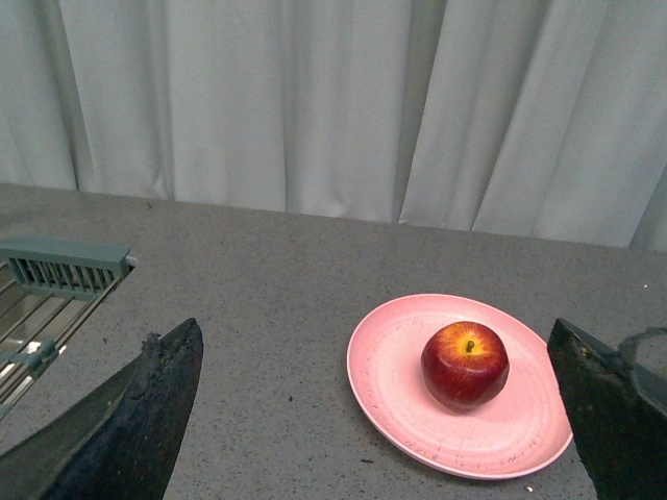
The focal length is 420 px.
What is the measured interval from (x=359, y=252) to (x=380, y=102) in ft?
0.748

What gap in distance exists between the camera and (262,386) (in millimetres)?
429

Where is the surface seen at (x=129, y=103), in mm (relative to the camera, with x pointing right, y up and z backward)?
(-330, 249, -672)

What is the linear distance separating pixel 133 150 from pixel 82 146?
11.3cm

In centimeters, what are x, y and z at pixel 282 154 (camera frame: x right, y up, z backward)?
(-8.2, 16.8, -68.6)

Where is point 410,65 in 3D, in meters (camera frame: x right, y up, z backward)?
(0.112, 0.279, -0.602)

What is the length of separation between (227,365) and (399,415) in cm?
18.9

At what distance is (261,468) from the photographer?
1.171ft

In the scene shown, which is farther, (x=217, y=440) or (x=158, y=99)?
(x=158, y=99)

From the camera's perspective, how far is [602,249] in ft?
2.309

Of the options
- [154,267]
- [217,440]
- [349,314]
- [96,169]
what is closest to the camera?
[217,440]

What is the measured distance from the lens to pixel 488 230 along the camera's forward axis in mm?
721

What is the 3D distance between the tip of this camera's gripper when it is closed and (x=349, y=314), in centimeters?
43.3

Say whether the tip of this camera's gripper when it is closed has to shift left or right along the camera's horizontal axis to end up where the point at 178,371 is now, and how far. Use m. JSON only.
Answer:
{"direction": "left", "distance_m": 0.042}

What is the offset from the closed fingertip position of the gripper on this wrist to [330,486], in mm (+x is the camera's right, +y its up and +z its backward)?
(-12, -175, -246)

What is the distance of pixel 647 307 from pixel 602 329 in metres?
0.104

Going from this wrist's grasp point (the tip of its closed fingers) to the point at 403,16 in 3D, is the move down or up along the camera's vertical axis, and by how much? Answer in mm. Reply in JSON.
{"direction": "up", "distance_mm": 342}

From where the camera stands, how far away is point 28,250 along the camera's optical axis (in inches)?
24.12

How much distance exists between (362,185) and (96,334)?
445mm

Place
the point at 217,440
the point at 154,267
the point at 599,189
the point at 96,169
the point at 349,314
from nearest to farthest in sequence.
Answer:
the point at 217,440
the point at 349,314
the point at 154,267
the point at 599,189
the point at 96,169

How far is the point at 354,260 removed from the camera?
632 millimetres

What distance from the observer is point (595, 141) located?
62.3cm

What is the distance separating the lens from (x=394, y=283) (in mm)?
589

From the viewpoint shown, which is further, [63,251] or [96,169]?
[96,169]

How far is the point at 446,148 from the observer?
64.5cm

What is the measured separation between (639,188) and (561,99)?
0.212 m

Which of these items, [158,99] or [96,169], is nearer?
[158,99]
